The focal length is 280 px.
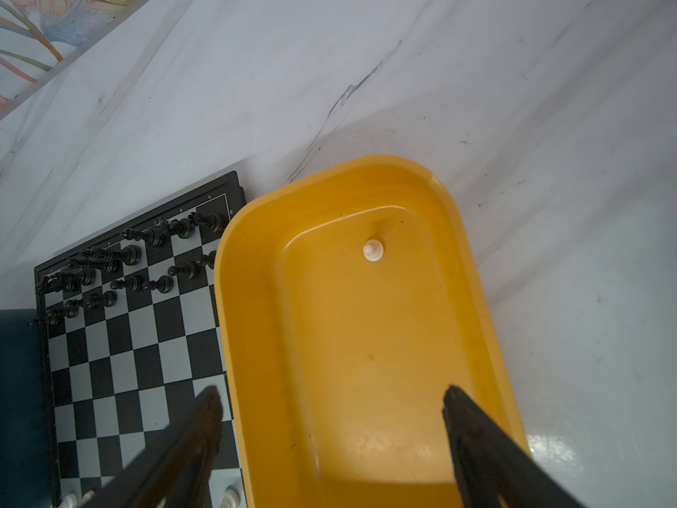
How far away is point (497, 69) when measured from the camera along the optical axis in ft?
0.659

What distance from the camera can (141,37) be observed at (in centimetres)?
32.4

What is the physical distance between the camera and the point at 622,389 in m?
0.177

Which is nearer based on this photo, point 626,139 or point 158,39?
point 626,139

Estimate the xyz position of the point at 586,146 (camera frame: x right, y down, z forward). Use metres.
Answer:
(0.159, -0.065, 0.184)

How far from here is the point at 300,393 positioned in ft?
0.779

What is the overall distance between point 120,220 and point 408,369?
0.347 m

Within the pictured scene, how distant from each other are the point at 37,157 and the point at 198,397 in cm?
52.1

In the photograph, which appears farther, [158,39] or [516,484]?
[158,39]

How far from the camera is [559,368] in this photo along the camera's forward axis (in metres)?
0.187

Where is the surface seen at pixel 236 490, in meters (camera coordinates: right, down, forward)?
(-0.084, 0.181, 0.239)

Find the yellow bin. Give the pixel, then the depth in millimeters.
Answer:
[242,335], 204 millimeters

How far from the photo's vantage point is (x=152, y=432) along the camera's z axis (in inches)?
10.65

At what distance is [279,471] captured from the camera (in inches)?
8.08

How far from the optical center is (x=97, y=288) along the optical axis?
304 mm

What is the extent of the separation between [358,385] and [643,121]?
24.6 centimetres

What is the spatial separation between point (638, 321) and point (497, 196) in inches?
4.04

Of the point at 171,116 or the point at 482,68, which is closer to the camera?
the point at 482,68
